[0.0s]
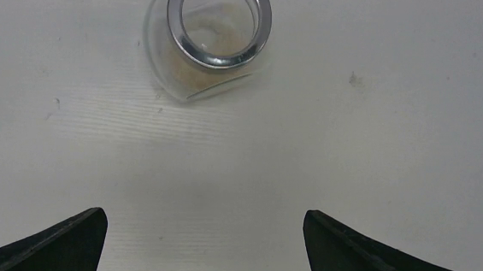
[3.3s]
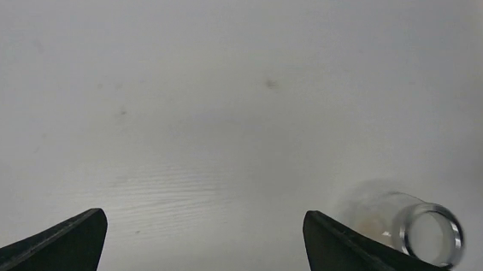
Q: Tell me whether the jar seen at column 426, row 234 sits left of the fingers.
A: no
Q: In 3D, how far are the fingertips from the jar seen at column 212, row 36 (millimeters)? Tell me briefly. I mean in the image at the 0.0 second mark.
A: Distance is 224 mm.
